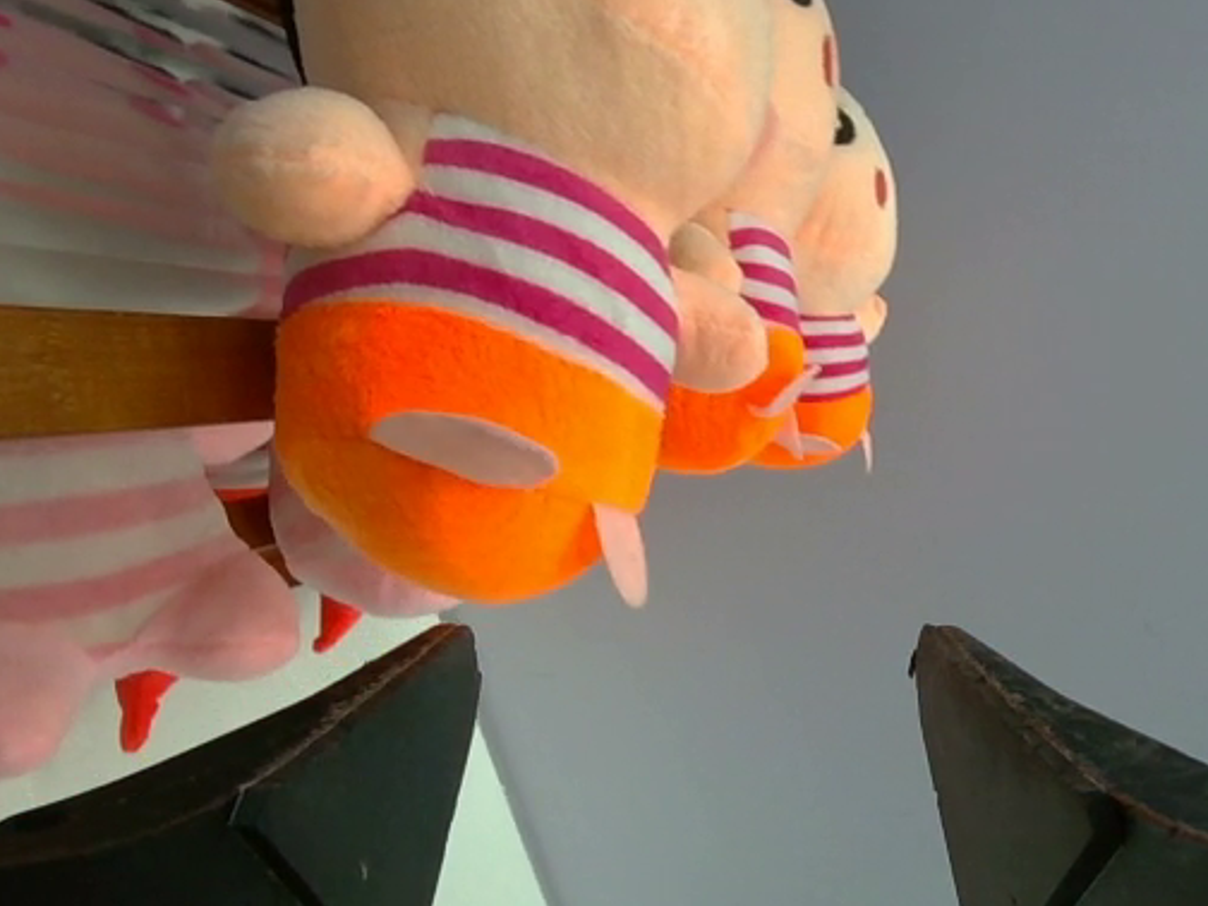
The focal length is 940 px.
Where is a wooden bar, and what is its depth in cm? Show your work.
Position in the image: (41, 370)
Opposite edges: (116, 312), (116, 430)
Apparent size = 430 − 312 = 118 px
Physical size ≈ 1.9 cm
Depth = focal length × physical size / apparent size = 940 × 1.9 / 118 = 15.1 cm
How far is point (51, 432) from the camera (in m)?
0.141
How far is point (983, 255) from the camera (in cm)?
48.5
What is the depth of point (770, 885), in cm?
74.2
